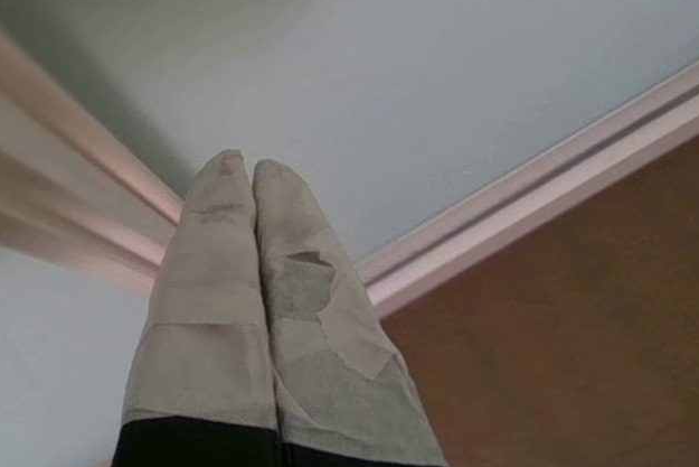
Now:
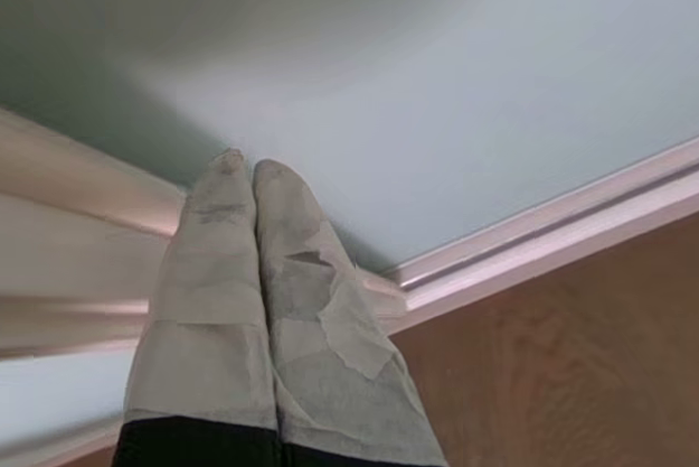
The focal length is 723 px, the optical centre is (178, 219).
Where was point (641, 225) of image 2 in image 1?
[399, 300]
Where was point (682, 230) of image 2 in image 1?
[437, 298]
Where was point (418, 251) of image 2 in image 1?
hidden
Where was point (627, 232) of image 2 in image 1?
[389, 307]
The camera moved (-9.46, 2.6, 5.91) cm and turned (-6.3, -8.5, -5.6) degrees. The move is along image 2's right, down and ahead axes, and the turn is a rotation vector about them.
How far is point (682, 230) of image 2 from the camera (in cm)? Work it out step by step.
Match in image 1: (437, 298)
Lens distortion: too large to triangulate
Estimated depth ≈ 69.3 cm
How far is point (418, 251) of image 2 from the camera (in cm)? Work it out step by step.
Match in image 1: hidden, so can't triangulate
Estimated depth ≈ 66.2 cm
